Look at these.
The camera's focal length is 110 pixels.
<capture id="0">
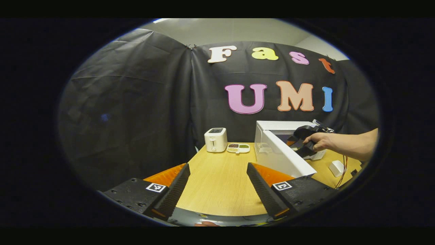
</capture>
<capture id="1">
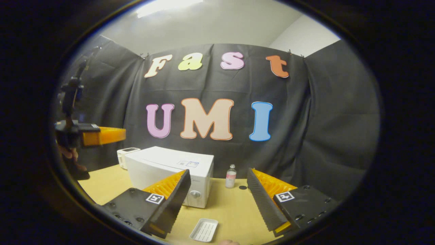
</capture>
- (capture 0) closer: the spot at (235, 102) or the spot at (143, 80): The spot at (143, 80).
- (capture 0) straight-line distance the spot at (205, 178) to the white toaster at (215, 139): 281 mm.
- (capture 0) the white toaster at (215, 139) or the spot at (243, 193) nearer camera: The spot at (243, 193).
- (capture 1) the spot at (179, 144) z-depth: 749 mm.
